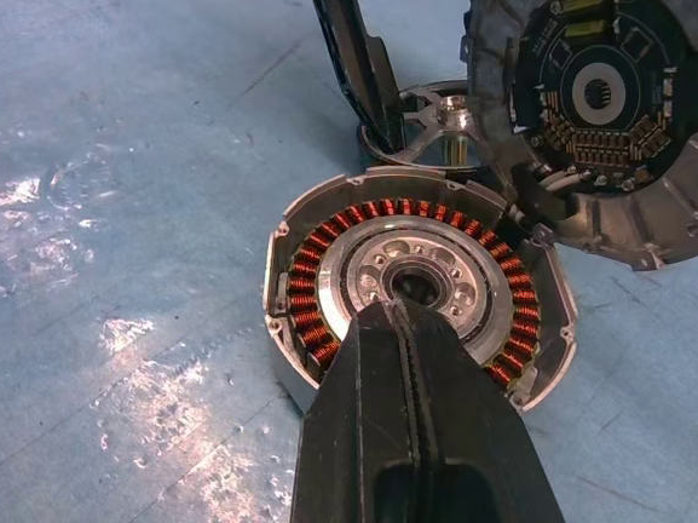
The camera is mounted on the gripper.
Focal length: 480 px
Depth estimate for the lid at (601, 105), please.
Options: 5 centimeters | 12 centimeters | 8 centimeters | 18 centimeters
Answer: 12 centimeters
What depth does the camera see the round copper-wound silver motor housing at (420, 286) at?
Options: 15 centimeters | 23 centimeters
Answer: 15 centimeters
Please verify whether the lens is less than 40 centimeters from the spot at pixel (254, 218).
Options: Yes | No
Answer: Yes
How far into the scene is the spot at pixel (357, 75), counting from the camera?
Options: 18 centimeters | 5 centimeters | 2 centimeters | 9 centimeters
Answer: 18 centimeters
